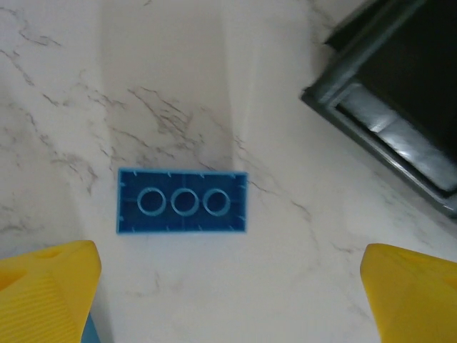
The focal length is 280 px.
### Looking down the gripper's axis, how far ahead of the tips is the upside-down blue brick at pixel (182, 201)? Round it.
Approximately 5 cm

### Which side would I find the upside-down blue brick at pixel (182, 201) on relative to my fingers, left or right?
Left

